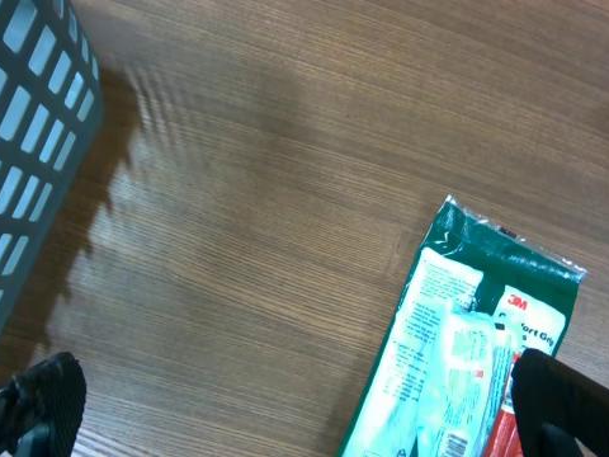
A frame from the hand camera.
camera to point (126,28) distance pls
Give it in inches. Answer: 13.0
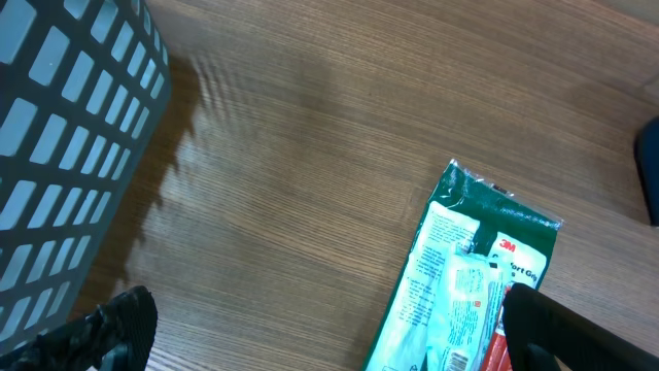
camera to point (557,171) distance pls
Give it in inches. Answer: 13.9
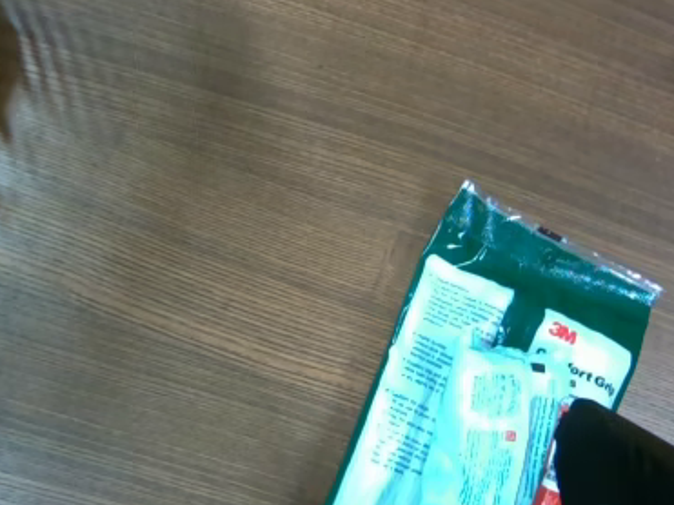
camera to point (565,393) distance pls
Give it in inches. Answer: 13.4
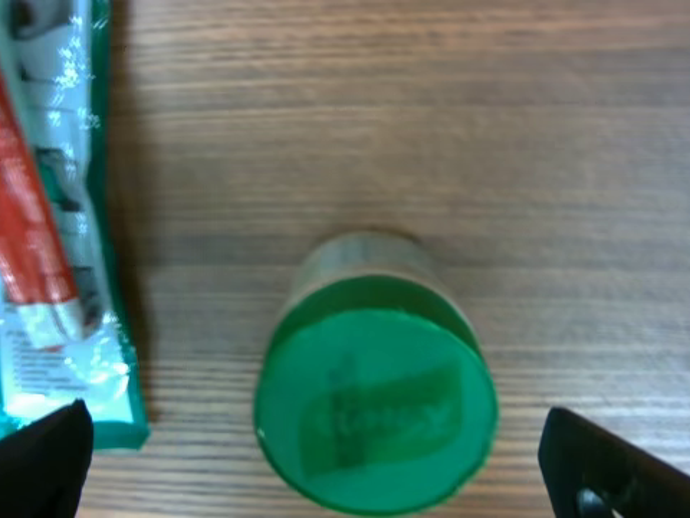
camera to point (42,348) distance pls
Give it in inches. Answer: 7.3
